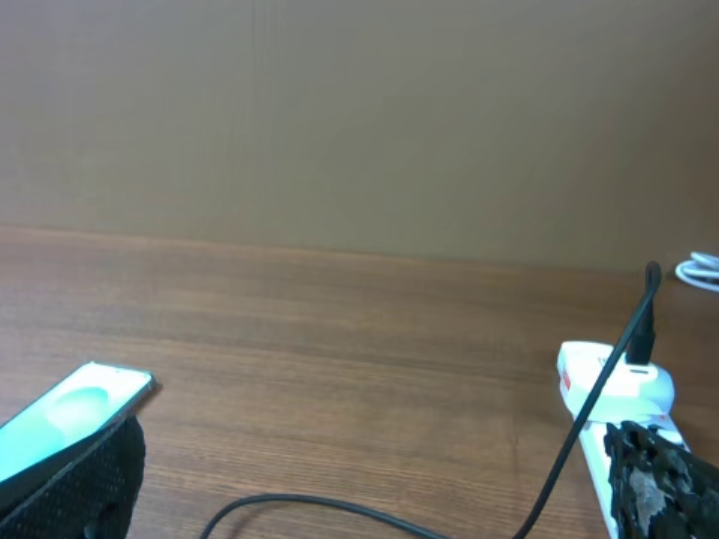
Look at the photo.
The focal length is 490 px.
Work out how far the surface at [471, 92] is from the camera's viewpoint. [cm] 54
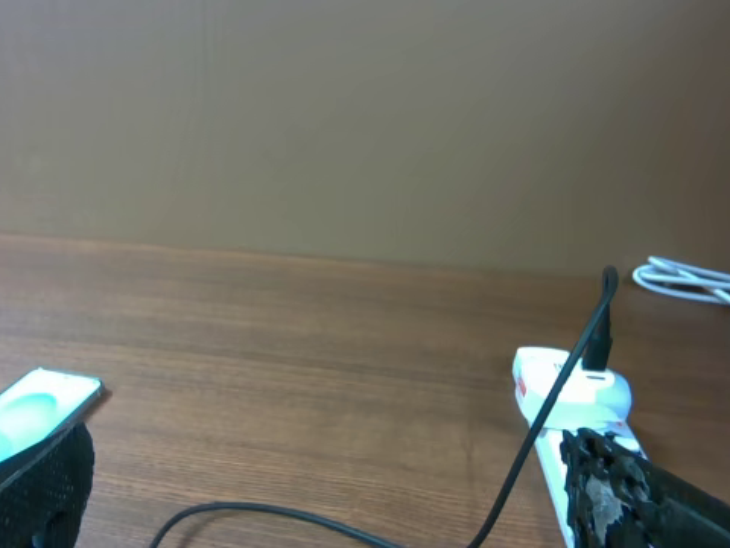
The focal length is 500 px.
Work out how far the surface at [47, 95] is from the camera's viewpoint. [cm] 57
